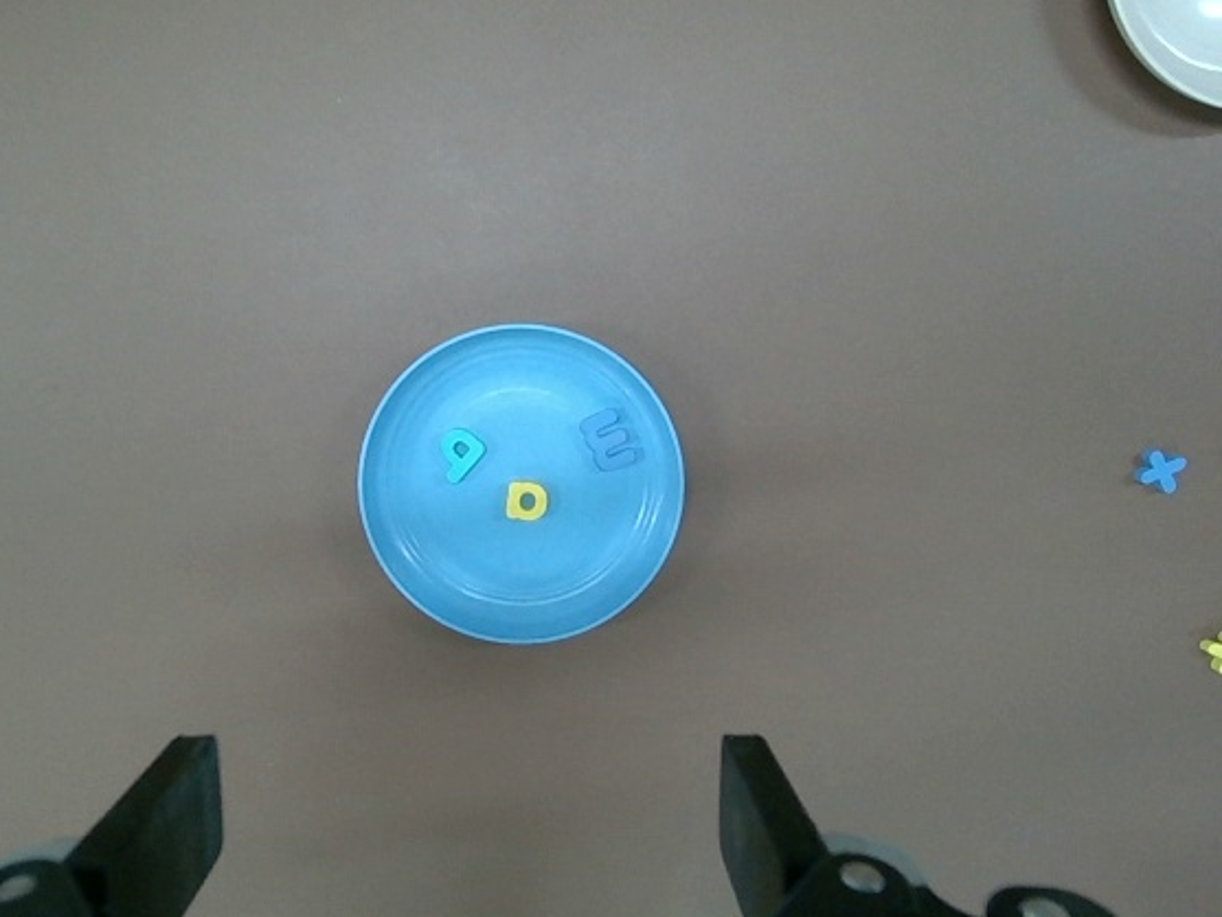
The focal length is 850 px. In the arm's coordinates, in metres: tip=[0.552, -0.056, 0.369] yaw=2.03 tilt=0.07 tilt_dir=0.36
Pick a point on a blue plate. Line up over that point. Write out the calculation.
Blue plate: pixel (523, 472)
Spot straight below the gripper: (514, 438)
Error right in the picture ≈ 0.005 m
Error up in the picture ≈ -0.021 m
Picture right, in the arm's axes = (cos(yaw), sin(yaw)) = (cos(2.03), sin(2.03)) = (-0.443, 0.896)
Picture up, in the arm's axes = (-sin(yaw), cos(yaw)) = (-0.896, -0.443)
Move = error right * picture right + error up * picture up = 0.005 * (-0.443, 0.896) + (-0.021) * (-0.896, -0.443) = (0.017, 0.014) m
New position = tip + move = (0.552, -0.056) + (0.017, 0.014) = (0.569, -0.042) m
Length of the move = sqrt(0.017^2 + 0.014^2) = 0.022 m
Lined up before the move (within 0.02 m)? 0.022 >= 0.02, so no
